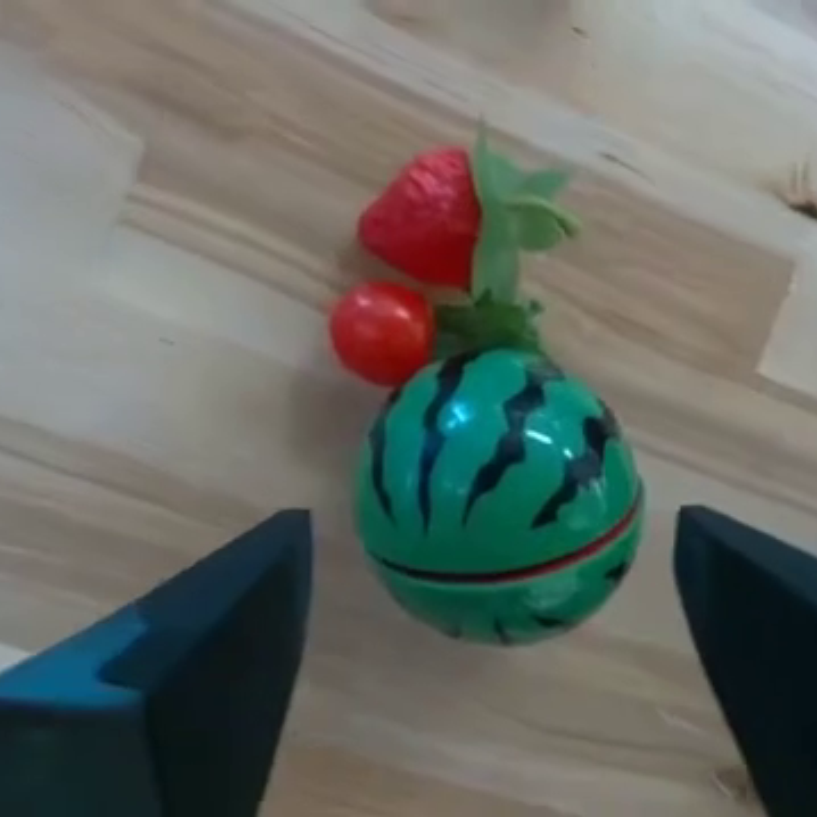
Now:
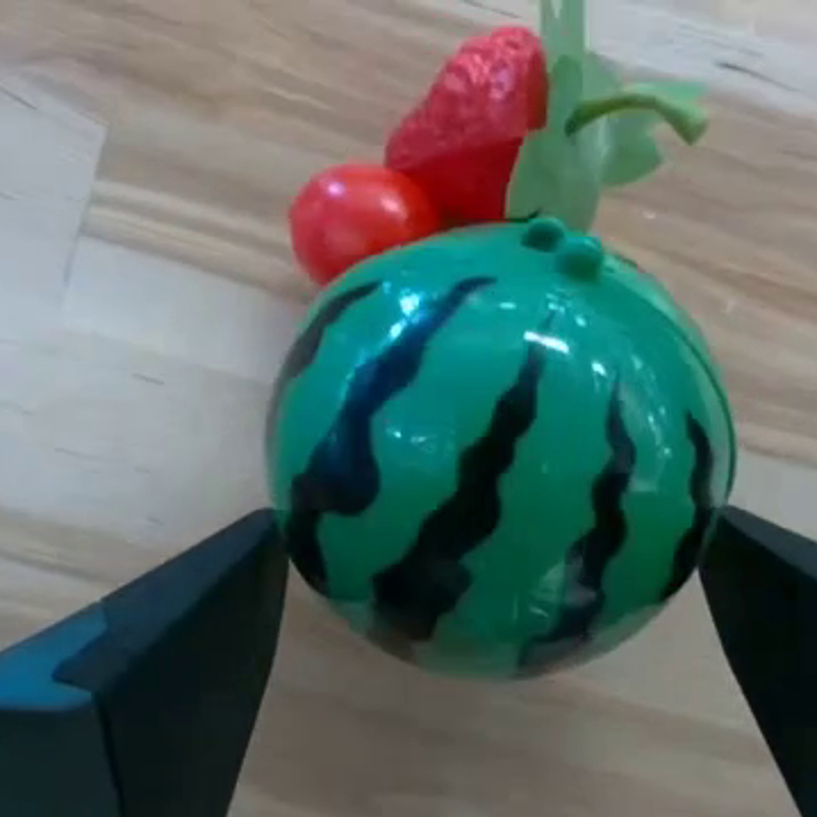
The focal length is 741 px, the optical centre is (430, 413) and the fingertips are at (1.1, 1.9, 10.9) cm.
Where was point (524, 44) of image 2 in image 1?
[461, 164]
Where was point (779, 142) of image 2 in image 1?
[636, 216]
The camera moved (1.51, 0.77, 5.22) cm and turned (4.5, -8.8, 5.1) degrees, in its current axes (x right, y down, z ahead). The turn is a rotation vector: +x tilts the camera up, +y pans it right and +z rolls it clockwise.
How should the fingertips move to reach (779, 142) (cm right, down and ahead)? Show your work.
Match in image 1: (636, 216)
Lens distortion: small
With the camera's turn undone = (636, 216) rotated by (-4.5, 8.8, -5.1) degrees = (743, 245)
Parallax in y = 245 - 142 = 103 px
Pixels from centre = 245 - 413 = -168 px
Depth = (focal length * move down - pixels from centre * move ahead) / parallax = (741 * 0.77 - (-168) * 5.22) / 103 = (570.57 - (-876.96)) / 103 = 1447.53 / 103 = 14.1 cm
Right of the camera = (x - centre x) * depth / focal length = (779 - 430) * 14.1 / 741 = 6.6 cm
Down from the camera = (y - centre y) * depth / focal length = (142 - 413) * 14.1 / 741 = -5.2 cm
From the fingertips = (right, down, depth) - fingertips = (6.6, -5.2, 14.1) - (1.1, 1.9, 10.9) = (5.5, -7.1, 3.2) cm
Between the fingers? no
